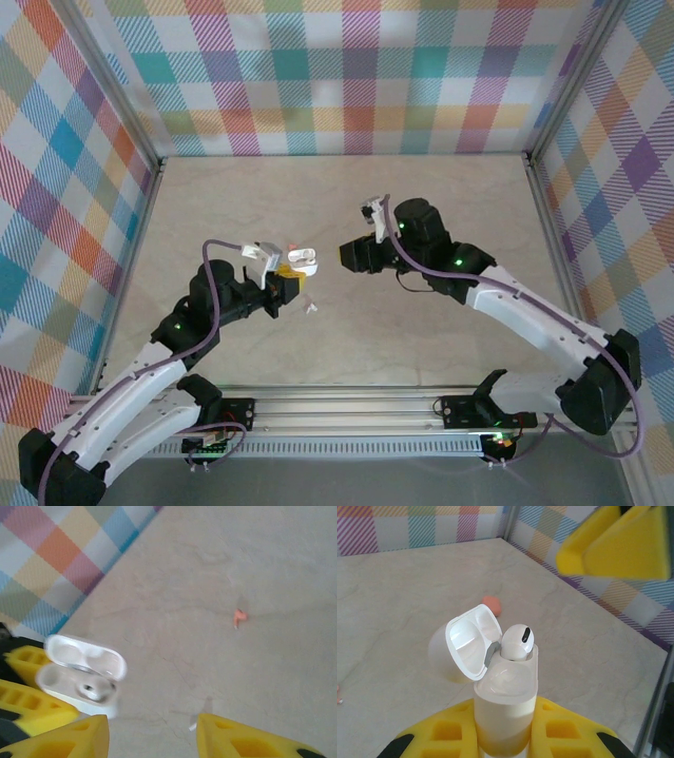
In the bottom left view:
- How far left/right must the TCP travel to sit in line with the pinkish-orange earbud at (x=239, y=617) in mm? Count left as positive.
= -147
- Does the TCP fall short of the pinkish-orange earbud at (x=239, y=617) after 370 mm along its heading? Yes or no?
= No.
